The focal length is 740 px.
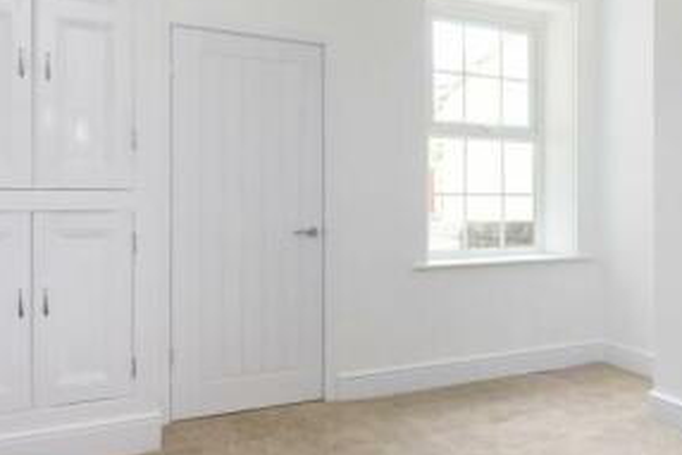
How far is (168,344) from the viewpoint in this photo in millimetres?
4080

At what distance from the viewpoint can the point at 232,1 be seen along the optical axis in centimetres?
410

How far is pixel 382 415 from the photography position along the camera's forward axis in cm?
402

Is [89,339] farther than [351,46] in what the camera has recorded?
No

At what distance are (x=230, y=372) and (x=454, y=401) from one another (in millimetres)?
1222

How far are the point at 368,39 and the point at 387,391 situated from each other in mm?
2070

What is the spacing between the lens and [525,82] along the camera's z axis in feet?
16.5

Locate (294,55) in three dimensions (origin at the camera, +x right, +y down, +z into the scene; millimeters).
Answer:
(-229, -959, 4264)

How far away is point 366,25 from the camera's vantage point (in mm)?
4382

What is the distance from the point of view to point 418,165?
14.9ft

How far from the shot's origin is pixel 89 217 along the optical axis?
3597 mm

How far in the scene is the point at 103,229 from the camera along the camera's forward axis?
3623 millimetres

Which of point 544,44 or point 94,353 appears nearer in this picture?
point 94,353

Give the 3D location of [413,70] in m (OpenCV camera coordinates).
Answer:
(0.46, -0.96, 4.49)

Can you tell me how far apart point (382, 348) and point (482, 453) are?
1.24 metres

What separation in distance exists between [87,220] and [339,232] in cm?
134

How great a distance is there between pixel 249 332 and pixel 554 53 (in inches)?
109

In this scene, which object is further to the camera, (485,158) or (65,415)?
(485,158)

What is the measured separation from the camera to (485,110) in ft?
16.1

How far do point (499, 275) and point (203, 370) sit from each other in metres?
1.84

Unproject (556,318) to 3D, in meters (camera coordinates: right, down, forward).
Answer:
(1.46, 0.61, 4.86)
